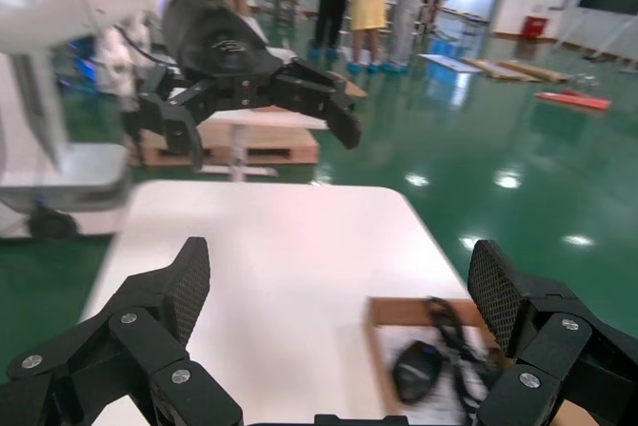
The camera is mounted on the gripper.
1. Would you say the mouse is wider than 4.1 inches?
No.
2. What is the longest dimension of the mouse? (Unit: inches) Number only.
3.2
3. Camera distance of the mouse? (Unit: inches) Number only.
19.5
